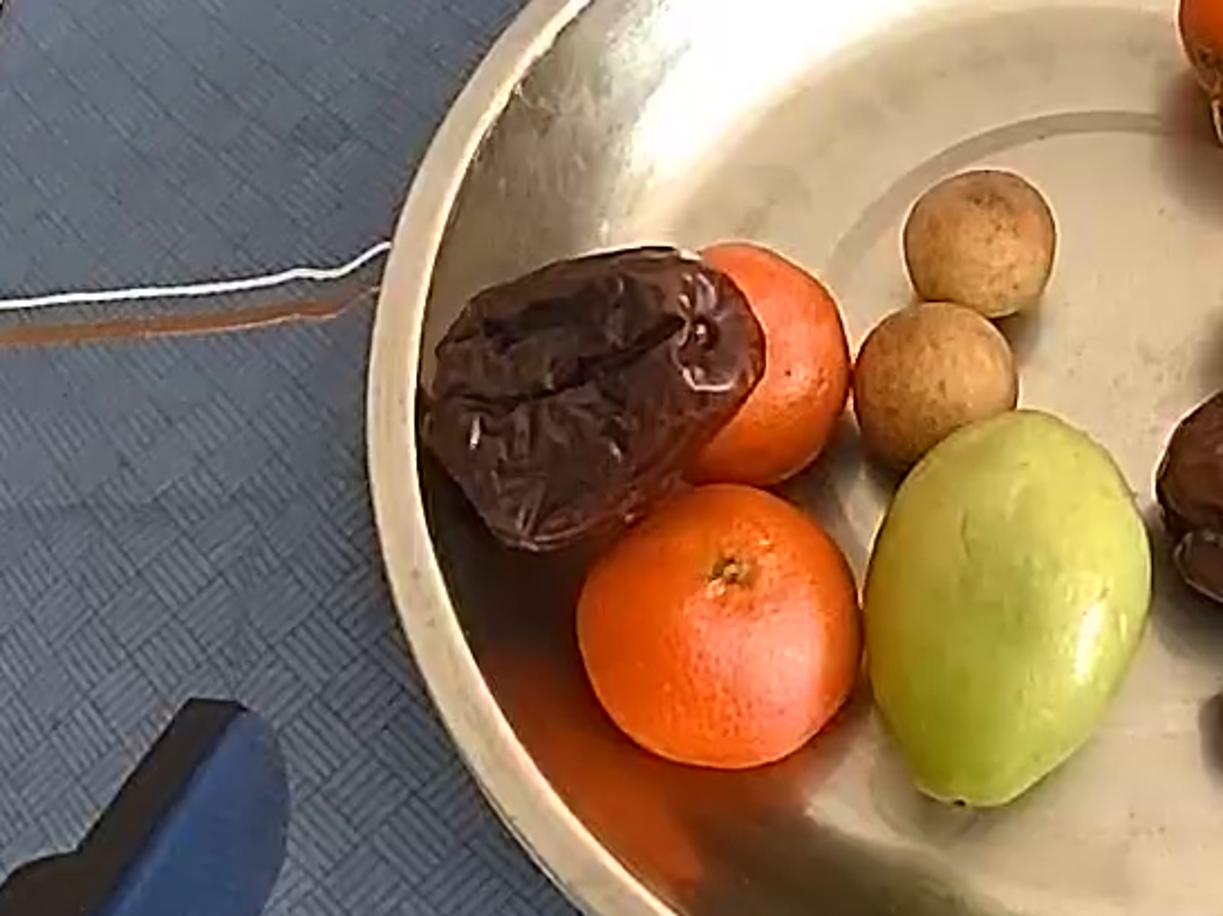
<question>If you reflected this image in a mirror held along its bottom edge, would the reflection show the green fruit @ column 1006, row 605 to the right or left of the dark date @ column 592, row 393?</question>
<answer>right</answer>
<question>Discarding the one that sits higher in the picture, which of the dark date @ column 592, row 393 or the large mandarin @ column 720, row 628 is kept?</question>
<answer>the large mandarin</answer>
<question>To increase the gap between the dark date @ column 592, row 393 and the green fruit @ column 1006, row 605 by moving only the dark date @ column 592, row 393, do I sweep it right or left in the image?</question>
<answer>left</answer>
